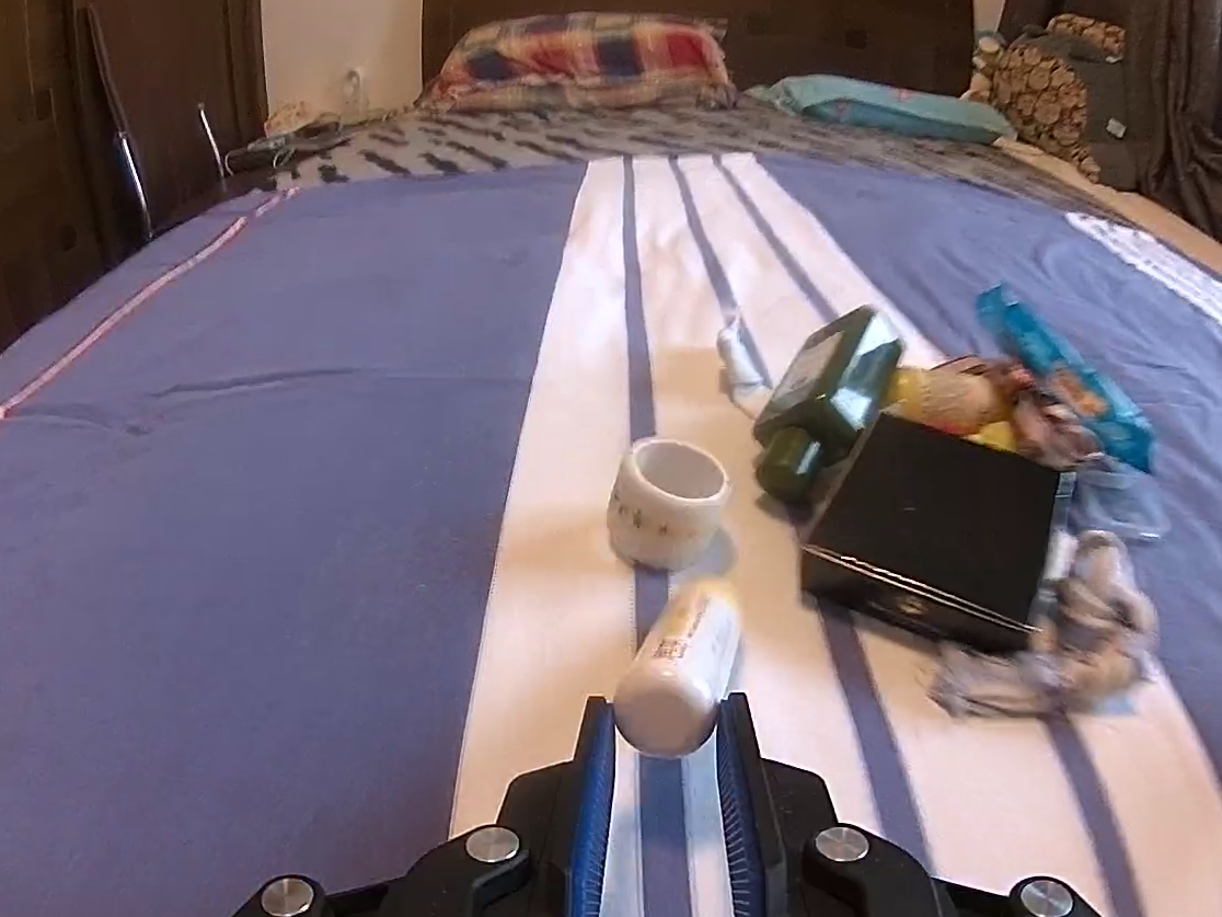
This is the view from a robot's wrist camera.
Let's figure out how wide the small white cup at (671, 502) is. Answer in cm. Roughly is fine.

3 centimeters

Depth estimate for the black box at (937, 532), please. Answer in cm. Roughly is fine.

18 centimeters

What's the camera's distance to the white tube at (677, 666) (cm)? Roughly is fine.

12 centimeters

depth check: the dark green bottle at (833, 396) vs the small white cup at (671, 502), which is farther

the dark green bottle

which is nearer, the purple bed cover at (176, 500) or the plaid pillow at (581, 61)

the purple bed cover

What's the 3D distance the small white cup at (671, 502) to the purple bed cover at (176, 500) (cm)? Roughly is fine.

21 centimeters

